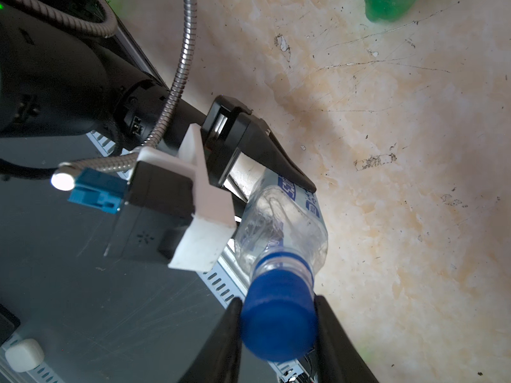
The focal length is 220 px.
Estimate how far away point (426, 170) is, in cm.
30.2
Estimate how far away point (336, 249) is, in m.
0.329
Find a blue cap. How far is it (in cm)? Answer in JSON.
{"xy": [277, 313], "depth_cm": 7.4}
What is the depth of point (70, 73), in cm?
12.5
